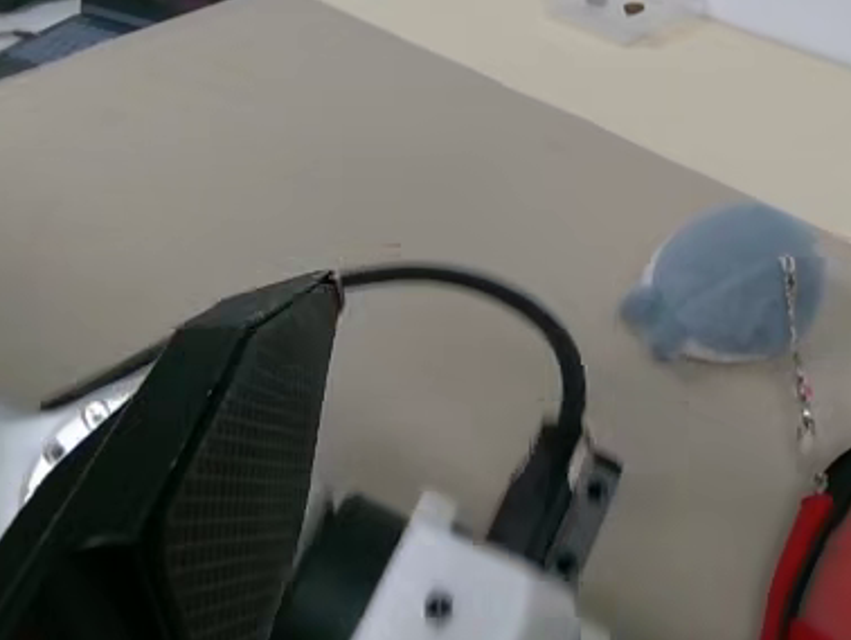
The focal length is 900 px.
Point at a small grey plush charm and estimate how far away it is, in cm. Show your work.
Pixel: (708, 300)
Edges: (640, 282), (822, 282)
Size in the image = 822 - 640 = 182 px
Physical size ~ 9.6 cm
Distance = focal length * physical size / size in the image = 900 * 9.6 / 182 = 47.5 cm
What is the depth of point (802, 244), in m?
0.477
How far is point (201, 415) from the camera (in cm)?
6.8
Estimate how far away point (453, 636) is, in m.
0.176
